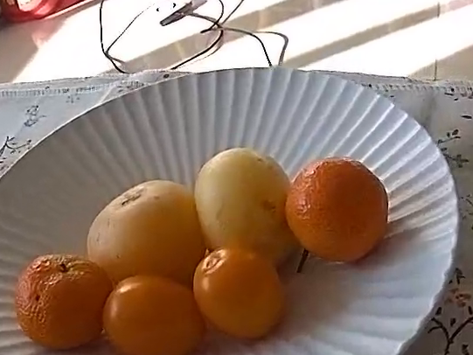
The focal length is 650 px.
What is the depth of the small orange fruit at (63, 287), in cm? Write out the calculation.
True size: about 3.5 cm
Edges: (49, 347), (71, 255)
Size in pixels = sqrt((71 - 49)^2 + (347 - 255)^2) = 95 px
Depth = focal length * true size / size in pixels = 650 * 3.5 / 95 = 23.9 cm
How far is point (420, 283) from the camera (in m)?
0.216
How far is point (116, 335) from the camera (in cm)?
22.8
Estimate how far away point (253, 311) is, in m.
0.226
